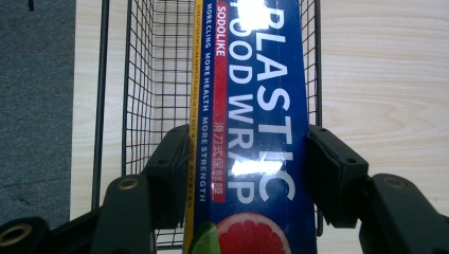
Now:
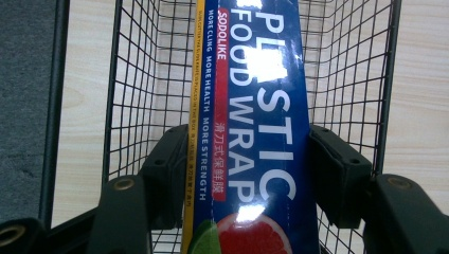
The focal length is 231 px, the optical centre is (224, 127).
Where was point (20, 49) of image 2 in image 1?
[15, 81]
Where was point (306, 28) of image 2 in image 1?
hidden
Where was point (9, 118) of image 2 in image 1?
[4, 148]
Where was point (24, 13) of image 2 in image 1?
[19, 48]
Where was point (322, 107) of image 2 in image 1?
hidden
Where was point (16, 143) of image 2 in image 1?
[12, 172]
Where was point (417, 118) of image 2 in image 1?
[363, 110]
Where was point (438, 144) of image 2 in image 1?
[382, 129]
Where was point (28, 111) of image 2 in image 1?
[23, 140]
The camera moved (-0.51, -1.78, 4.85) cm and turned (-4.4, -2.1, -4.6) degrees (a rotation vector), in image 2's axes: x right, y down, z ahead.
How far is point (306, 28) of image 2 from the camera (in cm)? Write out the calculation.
Match in image 1: hidden, so can't triangulate
Depth: about 20.2 cm
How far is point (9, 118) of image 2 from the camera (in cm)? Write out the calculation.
Match in image 1: (4, 148)
Lens distortion: small
Corrected for the turn = (4, 148) rotated by (4.4, 2.1, 4.6) degrees = (20, 113)
Shift in x = 20 - 9 = 11 px
Pixels from centre = 20 - 224 = -204 px
Depth = (focal length * move right - pixels from centre * move ahead) / shift = (231 * (-0.51) - (-204) * 4.85) / 11 = (-117.81 - (-989.4)) / 11 = 871.59 / 11 = 79.2 cm
